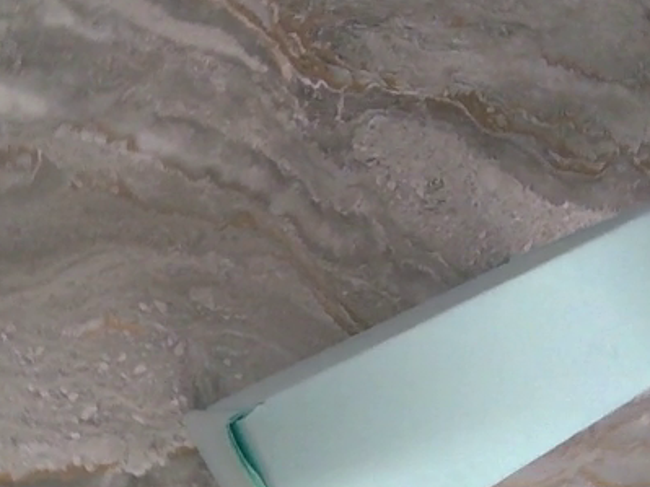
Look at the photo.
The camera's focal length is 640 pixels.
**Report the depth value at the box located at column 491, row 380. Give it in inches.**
Approximately 5.9 in

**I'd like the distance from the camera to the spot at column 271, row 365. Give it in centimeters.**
Approximately 24.1 cm

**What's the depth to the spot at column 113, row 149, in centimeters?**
Approximately 24.2 cm

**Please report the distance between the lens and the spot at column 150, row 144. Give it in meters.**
Approximately 0.247 m

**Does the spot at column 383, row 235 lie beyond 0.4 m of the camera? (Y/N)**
N

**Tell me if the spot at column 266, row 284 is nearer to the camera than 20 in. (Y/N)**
Y

